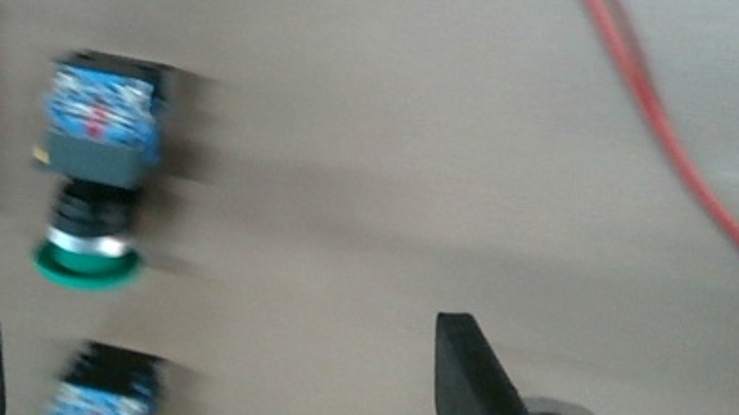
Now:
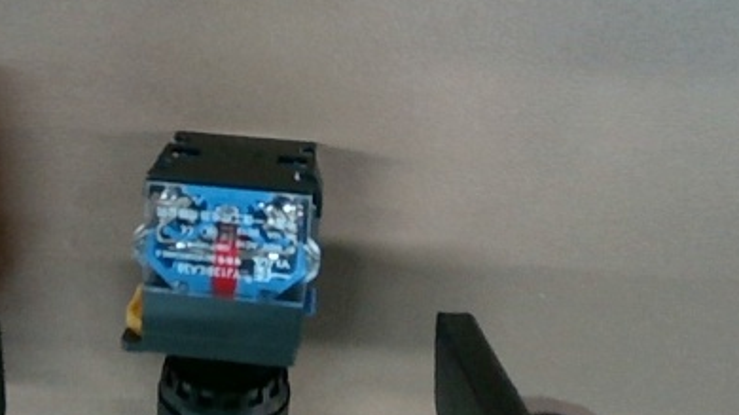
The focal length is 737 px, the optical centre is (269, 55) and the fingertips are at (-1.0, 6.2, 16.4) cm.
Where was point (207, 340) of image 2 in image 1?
[82, 167]
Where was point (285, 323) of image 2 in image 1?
[128, 160]
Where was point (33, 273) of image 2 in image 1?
out of view
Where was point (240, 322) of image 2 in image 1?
[102, 157]
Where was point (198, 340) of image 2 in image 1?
[76, 166]
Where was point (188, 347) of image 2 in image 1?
[70, 170]
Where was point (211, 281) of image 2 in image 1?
[85, 128]
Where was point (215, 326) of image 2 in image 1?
[86, 158]
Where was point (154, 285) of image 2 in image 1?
[51, 126]
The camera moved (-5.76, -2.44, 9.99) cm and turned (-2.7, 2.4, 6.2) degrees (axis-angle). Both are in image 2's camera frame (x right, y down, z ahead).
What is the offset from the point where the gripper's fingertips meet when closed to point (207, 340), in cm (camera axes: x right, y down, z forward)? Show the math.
Same point in image 1: (82, 167)
Lens distortion: small
Without the rotation = (82, 167) rotated by (2.7, -2.4, -6.2) degrees = (62, 154)
Shift in y = 154 - 340 = -186 px
Pixels from centre = 154 - 55 = 99 px
Depth = (focal length * move down - pixels from centre * move ahead) / shift = (737 * (-2.44) - 99 * 9.99) / (-186) = (-1798.28 - 989.01) / (-186) = -2787.29 / (-186) = 15.0 cm
Right of the camera = (x - centre x) * depth / focal length = (207 - 269) * 15.0 / 737 = -1.3 cm
Down from the camera = (y - centre y) * depth / focal length = (340 - 55) * 15.0 / 737 = 5.8 cm
Offset = (right, down, depth) - fingertips = (-1.3, 5.8, 15.0) - (-1.0, 6.2, 16.4) = (-0.3, -0.4, -1.4) cm
If I closed now, would that point be between the fingertips? yes
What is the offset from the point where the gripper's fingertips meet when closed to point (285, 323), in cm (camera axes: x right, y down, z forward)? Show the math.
Same point in image 1: (128, 160)
Lens distortion: small
Without the rotation = (128, 160) rotated by (2.7, -2.4, -6.2) degrees = (107, 142)
Shift in y = 142 - 323 = -181 px
Pixels from centre = 142 - 55 = 87 px
Depth = (focal length * move down - pixels from centre * move ahead) / shift = (737 * (-2.44) - 87 * 9.99) / (-181) = (-1798.28 - 869.13) / (-181) = -2667.41 / (-181) = 14.7 cm
Right of the camera = (x - centre x) * depth / focal length = (285 - 269) * 14.7 / 737 = 0.3 cm
Down from the camera = (y - centre y) * depth / focal length = (323 - 55) * 14.7 / 737 = 5.3 cm
Offset = (right, down, depth) - fingertips = (0.3, 5.3, 14.7) - (-1.0, 6.2, 16.4) = (1.3, -0.9, -1.7) cm
If I closed now, would that point be between the fingertips? yes
